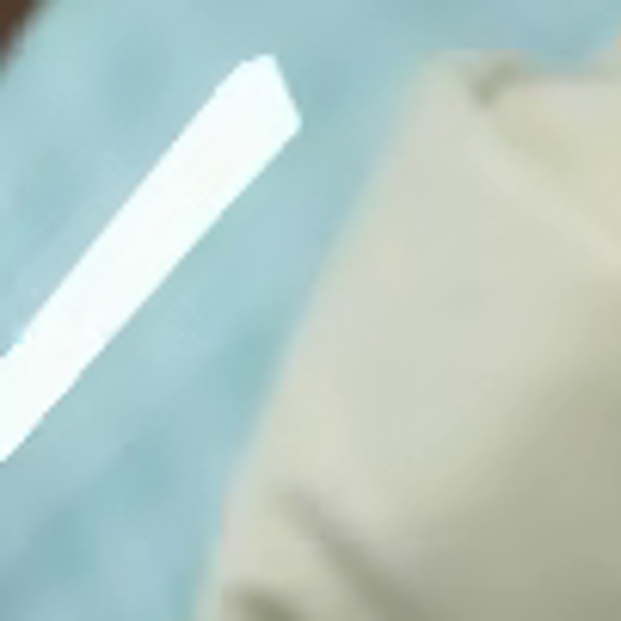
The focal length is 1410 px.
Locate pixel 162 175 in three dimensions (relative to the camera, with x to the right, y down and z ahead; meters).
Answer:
(-0.068, -0.062, 0.662)

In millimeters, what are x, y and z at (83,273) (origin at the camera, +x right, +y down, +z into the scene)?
(-112, -18, 699)

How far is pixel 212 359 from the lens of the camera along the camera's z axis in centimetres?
63.9

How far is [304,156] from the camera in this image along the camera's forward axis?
604 mm

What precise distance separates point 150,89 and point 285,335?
14.0cm

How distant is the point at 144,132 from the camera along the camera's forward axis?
66.9cm

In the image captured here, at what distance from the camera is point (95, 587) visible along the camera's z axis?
2.268ft

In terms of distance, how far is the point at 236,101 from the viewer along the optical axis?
632mm

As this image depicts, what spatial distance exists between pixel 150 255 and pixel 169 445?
90 mm

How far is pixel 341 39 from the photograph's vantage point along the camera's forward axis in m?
0.593

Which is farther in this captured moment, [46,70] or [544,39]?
[46,70]

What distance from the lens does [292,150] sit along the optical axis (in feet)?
1.999

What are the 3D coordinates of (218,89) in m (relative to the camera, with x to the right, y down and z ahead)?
(-0.041, -0.096, 0.639)

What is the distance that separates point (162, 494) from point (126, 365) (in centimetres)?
6.6

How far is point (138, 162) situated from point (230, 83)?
6.6cm

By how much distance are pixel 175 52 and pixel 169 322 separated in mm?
121

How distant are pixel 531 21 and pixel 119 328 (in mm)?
251

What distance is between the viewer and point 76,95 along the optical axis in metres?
0.701

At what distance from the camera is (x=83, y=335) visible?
69.9cm
